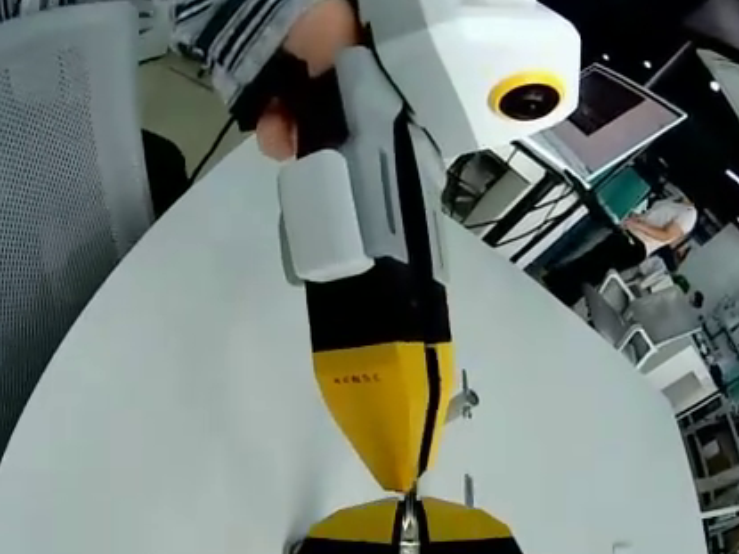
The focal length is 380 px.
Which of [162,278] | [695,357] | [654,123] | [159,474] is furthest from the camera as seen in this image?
[695,357]

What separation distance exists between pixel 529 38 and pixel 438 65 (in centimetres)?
3.0

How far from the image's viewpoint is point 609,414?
487 mm

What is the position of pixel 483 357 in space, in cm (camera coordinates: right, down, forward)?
(12.2, 8.4, 38.3)

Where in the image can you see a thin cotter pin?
(408, 505)

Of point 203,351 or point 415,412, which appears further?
point 203,351

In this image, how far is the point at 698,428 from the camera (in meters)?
3.261

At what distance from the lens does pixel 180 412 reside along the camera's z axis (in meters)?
0.187

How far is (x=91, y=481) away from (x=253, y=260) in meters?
0.204

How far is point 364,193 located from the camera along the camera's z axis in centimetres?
9.6

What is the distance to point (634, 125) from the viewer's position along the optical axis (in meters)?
0.507

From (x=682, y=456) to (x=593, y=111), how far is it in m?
0.855

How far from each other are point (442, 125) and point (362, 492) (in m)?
0.214

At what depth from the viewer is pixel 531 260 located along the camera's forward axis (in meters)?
2.162

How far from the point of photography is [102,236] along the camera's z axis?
251 millimetres

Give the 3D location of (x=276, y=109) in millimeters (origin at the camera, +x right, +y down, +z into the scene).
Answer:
(-36, -66, 135)

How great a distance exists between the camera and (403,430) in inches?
3.83

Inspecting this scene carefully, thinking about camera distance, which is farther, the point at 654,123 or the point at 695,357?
the point at 695,357
